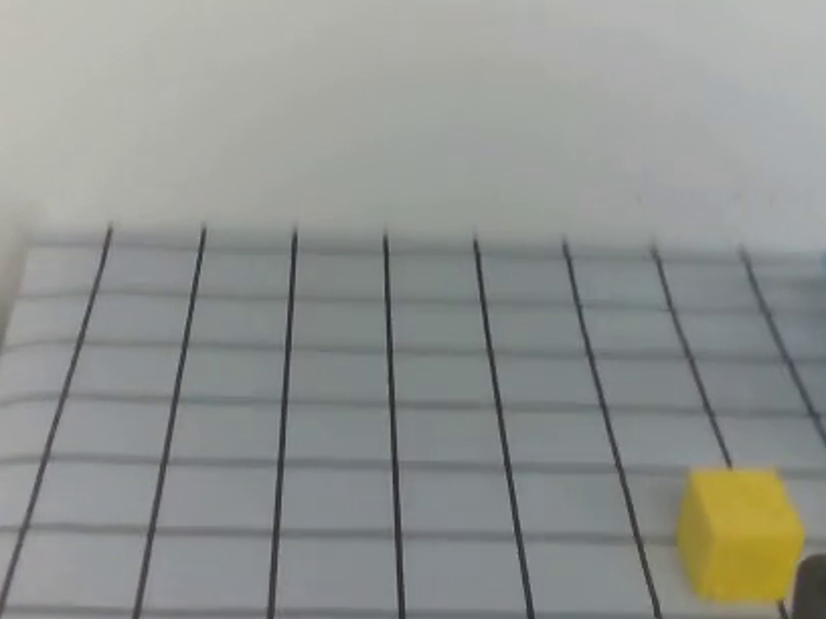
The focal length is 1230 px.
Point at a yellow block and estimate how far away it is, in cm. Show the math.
Position in the image: (741, 535)
Edges: (740, 470), (740, 601)
Size in the image = 601 - 470 = 131 px
Real size ≈ 5.4 cm
Depth = focal length × real size / size in the image = 1230 × 5.4 / 131 = 50.7 cm
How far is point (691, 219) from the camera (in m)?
0.735
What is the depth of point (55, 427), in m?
0.579
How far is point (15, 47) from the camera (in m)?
0.664
